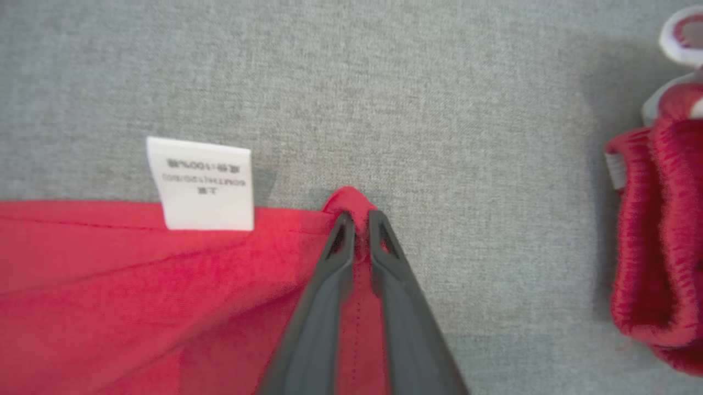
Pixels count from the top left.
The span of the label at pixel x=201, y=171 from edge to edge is 2.6 cm.
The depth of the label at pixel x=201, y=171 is 7.5 cm.
